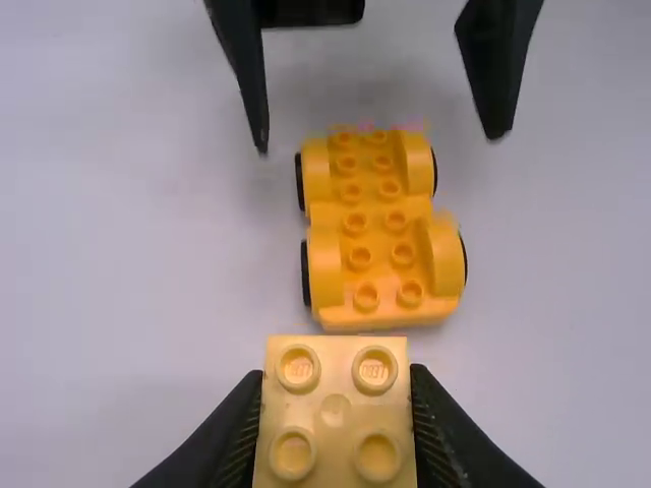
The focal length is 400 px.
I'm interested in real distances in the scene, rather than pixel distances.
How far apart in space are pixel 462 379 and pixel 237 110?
0.607ft

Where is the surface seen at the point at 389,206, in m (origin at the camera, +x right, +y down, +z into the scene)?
(0.023, -0.017, 0.166)

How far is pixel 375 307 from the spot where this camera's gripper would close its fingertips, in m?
0.049

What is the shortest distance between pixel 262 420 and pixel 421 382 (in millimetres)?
35

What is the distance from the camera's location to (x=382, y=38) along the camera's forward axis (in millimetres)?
270

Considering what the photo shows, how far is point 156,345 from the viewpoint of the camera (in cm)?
15.5

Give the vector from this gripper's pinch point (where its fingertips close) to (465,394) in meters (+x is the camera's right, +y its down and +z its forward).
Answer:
(0.047, 0.019, 0.050)

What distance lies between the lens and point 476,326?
0.159 metres

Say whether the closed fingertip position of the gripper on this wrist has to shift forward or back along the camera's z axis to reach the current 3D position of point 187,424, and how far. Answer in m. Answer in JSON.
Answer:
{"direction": "forward", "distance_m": 0.045}

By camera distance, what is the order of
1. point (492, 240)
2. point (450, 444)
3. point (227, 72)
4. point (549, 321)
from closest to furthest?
point (450, 444), point (549, 321), point (492, 240), point (227, 72)

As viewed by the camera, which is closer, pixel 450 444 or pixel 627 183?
pixel 450 444

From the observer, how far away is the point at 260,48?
0.475 ft

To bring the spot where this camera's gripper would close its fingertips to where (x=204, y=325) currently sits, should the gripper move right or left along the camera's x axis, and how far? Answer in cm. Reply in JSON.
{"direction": "left", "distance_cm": 5.3}

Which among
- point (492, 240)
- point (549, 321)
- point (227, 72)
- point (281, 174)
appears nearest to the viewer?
point (549, 321)

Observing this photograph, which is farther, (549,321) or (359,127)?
(359,127)

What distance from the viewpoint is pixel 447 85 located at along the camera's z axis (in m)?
0.241

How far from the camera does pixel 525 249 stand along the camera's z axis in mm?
178

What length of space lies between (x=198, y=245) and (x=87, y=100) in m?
0.136

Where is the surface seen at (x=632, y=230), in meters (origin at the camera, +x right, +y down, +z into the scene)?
(0.139, -0.008, 0.183)

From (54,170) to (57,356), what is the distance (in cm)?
10.6

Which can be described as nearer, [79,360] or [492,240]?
[79,360]

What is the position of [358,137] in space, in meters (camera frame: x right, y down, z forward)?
(0.011, -0.052, 0.187)

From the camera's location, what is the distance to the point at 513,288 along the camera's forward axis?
0.550 ft

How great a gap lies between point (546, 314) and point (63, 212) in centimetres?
22.4

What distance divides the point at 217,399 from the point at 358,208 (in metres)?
0.091

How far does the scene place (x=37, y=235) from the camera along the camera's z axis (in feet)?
0.602

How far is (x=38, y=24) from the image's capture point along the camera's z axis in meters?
0.282
